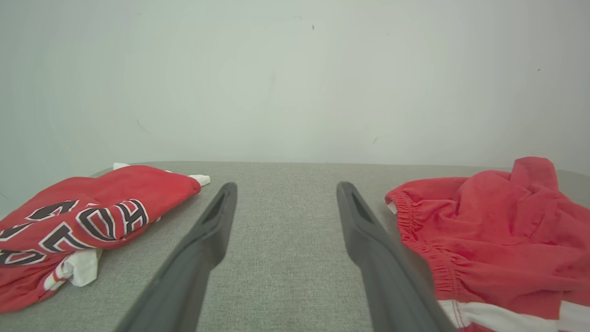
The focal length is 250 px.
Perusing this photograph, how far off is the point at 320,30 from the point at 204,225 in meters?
0.551

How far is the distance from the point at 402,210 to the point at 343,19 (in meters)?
0.434

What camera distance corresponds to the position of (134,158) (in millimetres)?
606

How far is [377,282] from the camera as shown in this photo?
0.235ft

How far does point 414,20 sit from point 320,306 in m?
0.590

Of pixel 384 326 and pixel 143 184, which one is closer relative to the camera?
pixel 384 326

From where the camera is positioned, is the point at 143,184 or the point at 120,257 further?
the point at 143,184

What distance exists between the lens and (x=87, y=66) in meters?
0.513

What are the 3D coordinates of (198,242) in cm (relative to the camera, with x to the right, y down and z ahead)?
(-2.9, 2.3, 7.3)

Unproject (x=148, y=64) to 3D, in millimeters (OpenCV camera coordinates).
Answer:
(-322, -222, 525)

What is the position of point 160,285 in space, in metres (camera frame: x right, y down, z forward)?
(-0.033, 0.030, 0.060)

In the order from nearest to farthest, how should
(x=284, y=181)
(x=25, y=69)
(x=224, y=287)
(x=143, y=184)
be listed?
(x=224, y=287) → (x=143, y=184) → (x=284, y=181) → (x=25, y=69)

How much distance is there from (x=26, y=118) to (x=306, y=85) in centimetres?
67.6

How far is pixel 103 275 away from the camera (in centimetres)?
22.1

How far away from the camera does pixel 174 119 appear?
57.7 centimetres

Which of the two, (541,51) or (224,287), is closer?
(224,287)

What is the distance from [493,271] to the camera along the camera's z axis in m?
0.187

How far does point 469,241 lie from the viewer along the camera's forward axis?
0.783ft

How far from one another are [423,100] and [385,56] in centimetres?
14.5

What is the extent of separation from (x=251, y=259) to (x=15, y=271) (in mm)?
205

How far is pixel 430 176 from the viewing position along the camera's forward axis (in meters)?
0.441

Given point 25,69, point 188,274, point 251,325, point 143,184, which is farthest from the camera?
point 25,69

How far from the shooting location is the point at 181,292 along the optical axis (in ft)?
0.199
